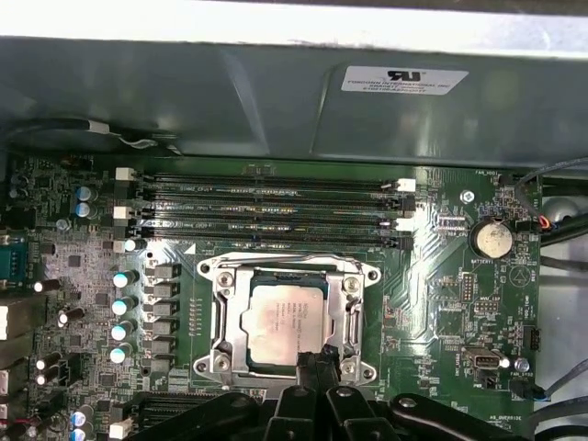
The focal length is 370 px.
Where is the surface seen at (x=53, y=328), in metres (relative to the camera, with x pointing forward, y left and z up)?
(0.207, 0.137, -0.059)

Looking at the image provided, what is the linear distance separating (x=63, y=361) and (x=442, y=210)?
22.7 cm

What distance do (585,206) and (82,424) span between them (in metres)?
0.32

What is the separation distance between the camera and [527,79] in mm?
92

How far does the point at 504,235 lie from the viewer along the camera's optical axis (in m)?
0.20

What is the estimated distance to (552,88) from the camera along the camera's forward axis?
9.7 cm

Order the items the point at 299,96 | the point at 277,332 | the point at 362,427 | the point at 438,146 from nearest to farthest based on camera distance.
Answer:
the point at 362,427 < the point at 299,96 < the point at 438,146 < the point at 277,332

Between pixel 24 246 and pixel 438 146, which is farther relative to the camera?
pixel 24 246

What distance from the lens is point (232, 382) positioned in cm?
20.5

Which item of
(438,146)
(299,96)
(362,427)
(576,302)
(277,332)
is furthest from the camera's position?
(576,302)

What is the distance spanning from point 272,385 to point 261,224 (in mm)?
90

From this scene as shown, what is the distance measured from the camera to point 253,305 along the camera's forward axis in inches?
7.89

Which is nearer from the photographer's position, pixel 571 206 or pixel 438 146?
pixel 438 146

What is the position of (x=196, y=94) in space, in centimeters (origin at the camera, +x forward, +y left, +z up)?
(11.7, 3.1, 4.2)

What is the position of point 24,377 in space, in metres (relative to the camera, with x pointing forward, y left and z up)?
(0.204, 0.152, -0.086)

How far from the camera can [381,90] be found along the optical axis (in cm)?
10.4

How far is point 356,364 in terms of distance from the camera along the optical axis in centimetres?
20.2

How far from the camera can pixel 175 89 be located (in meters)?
0.11

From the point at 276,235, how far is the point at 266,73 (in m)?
0.12

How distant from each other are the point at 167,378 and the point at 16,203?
13.0cm

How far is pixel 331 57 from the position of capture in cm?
8.4

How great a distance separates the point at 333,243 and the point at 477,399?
123 mm

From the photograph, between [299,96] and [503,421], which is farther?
[503,421]
